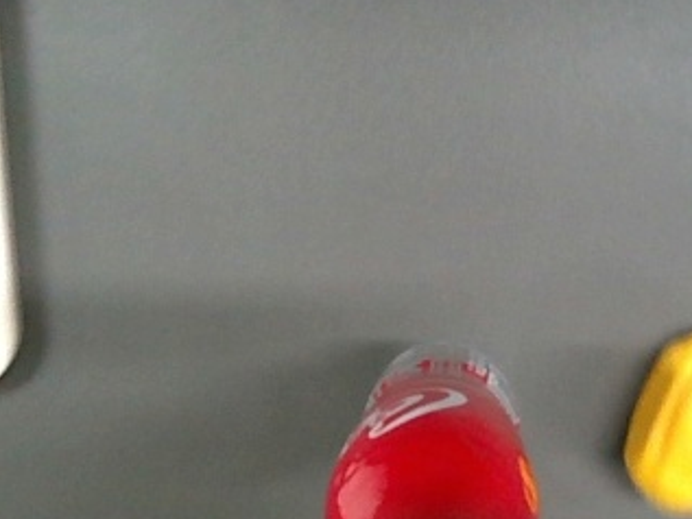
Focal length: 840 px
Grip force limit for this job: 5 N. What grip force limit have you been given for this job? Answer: The grip force limit is 5 N.
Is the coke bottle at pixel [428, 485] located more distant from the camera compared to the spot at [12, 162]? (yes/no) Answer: No
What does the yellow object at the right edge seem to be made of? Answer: Possibly plastic
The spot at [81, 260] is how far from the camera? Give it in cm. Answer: 40.0 centimetres
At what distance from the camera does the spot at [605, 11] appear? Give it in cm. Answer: 34.7 centimetres
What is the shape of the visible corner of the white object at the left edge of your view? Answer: The corner is smoothly rounded.
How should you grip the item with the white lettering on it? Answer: Close on its sides gently and evenly so that you don't crush it or knock it over.
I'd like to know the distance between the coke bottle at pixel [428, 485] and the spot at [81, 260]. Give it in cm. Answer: 27.0 centimetres
